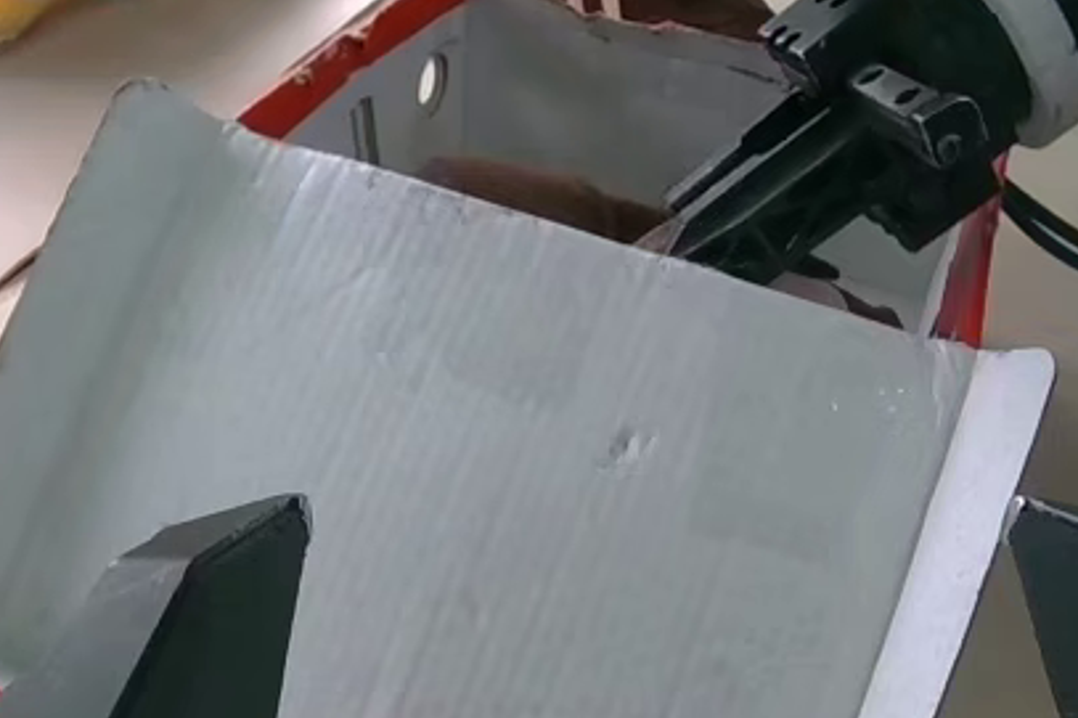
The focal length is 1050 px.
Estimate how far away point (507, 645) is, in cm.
22.1
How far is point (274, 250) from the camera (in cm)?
24.6
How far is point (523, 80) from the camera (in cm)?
36.2
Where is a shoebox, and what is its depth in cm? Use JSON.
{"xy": [660, 517], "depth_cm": 22.2}
